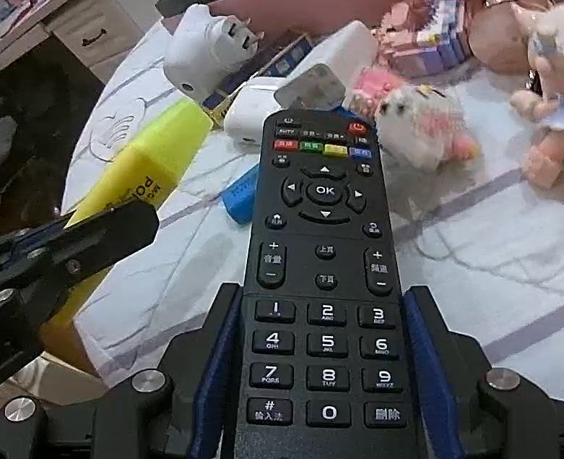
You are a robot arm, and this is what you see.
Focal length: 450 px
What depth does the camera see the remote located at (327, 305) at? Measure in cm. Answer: ~10.9 centimetres.
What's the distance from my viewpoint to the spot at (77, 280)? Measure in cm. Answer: ~13.7 centimetres.
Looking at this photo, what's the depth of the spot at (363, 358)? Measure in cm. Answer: ~10.0 centimetres.
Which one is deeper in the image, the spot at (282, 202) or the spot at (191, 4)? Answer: The spot at (191, 4).
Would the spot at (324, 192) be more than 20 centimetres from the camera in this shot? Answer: No.
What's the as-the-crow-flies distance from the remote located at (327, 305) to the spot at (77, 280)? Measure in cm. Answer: ~8.4 centimetres.
